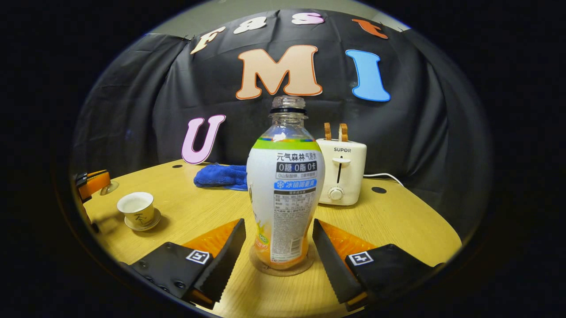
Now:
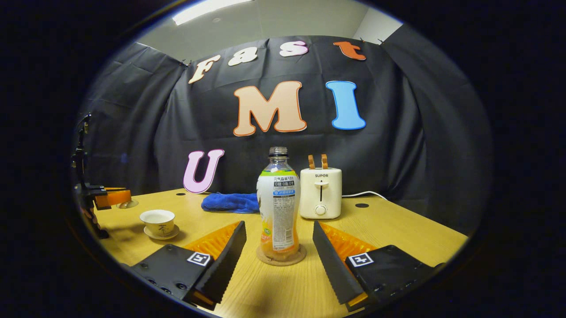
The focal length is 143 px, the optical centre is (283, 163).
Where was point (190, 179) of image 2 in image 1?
[188, 148]
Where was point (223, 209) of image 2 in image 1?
[219, 184]
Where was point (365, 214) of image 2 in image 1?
[382, 202]
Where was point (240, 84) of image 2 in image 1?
[246, 48]
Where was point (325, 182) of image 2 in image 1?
[346, 159]
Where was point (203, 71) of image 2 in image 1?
[206, 42]
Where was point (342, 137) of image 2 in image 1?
[363, 108]
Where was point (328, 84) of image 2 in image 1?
[348, 51]
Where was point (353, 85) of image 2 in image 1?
[376, 57]
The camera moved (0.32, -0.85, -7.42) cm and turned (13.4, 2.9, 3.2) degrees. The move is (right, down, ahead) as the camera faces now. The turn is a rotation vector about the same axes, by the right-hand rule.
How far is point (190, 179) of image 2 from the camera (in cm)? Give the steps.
Same point in image 1: (188, 148)
Lens distortion: too large to triangulate
Estimated depth: about 59.8 cm
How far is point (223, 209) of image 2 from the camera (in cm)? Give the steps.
Same point in image 1: (219, 184)
Lens distortion: too large to triangulate
Estimated depth: about 35.3 cm
